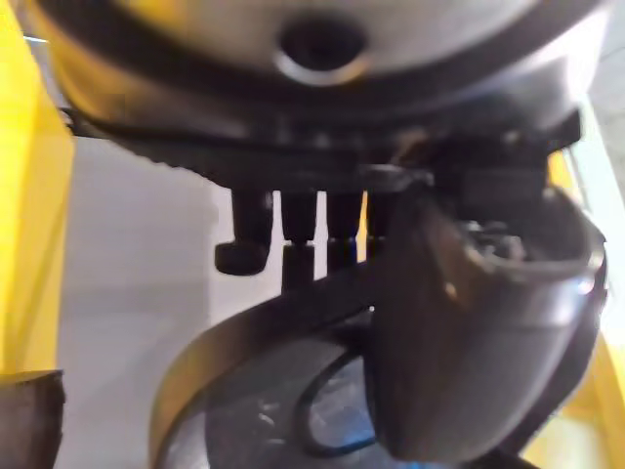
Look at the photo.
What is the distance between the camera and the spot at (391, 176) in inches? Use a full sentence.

The distance between the lens and the spot at (391, 176) is 2.3 in.

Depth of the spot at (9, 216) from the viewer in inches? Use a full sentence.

The camera's distance to the spot at (9, 216) comes out to 13.2 in.

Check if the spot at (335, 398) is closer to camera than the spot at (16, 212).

Yes.

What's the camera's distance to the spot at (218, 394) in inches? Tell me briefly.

The depth of the spot at (218, 394) is 2.8 in.

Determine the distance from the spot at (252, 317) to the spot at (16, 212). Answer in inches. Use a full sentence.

The distance separating the spot at (252, 317) and the spot at (16, 212) is roughly 18.1 in.

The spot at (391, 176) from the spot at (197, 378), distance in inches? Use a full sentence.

The vector from the spot at (391, 176) to the spot at (197, 378) has a length of 2.6 in.

